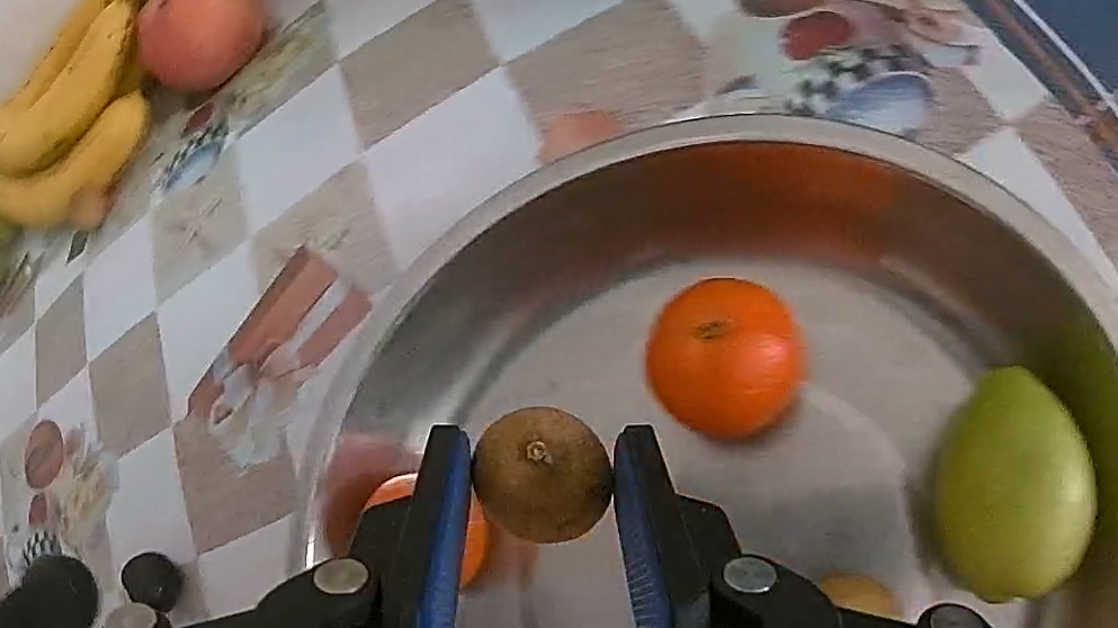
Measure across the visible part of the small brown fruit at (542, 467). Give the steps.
Real size ≈ 2.4 cm
Endpoints: (542, 407), (542, 543)
Apparent size = 543 - 407 = 136 px
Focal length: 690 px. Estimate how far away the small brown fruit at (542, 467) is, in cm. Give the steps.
Depth = focal length * real size / apparent size = 690 * 2.4 / 136 = 12.2 cm
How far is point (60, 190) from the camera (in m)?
0.346
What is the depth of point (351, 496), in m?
0.193
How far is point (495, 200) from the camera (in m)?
0.195
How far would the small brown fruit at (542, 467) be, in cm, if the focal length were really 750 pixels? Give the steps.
Depth = focal length * real size / apparent size = 750 * 2.4 / 136 = 13.2 cm
